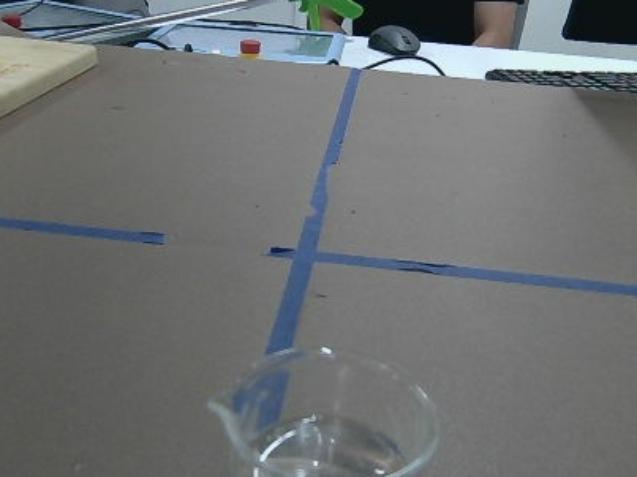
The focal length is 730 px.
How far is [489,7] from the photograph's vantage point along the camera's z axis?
5.336 feet

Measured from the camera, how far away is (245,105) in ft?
1.919

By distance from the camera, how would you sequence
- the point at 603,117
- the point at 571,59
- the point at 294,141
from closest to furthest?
the point at 294,141 → the point at 603,117 → the point at 571,59

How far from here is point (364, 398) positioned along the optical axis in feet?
0.884

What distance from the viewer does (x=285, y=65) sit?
2.338 ft

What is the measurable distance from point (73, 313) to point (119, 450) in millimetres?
86

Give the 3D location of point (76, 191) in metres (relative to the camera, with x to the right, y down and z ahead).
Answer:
(-0.137, -0.026, 0.414)

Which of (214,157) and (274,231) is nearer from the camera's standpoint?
(274,231)

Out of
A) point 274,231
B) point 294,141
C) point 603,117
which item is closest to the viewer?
point 274,231

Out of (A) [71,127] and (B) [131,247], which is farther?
(A) [71,127]

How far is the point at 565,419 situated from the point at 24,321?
0.214 metres

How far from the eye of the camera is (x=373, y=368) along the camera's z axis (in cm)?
28.7

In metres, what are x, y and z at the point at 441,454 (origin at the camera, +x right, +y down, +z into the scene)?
(0.041, 0.073, 0.247)

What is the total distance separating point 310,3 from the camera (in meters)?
1.249

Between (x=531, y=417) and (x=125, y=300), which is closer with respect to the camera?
(x=531, y=417)

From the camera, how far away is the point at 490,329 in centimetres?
31.8

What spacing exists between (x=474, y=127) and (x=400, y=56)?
70.6cm

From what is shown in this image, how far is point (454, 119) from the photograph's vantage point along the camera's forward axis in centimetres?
59.4

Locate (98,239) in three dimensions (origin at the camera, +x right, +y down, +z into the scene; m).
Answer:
(-0.110, 0.000, 0.366)

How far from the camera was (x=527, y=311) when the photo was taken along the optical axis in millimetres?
332

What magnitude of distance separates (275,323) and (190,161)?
19.1cm

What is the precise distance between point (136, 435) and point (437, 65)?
3.432 feet

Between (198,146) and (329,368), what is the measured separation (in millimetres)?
255
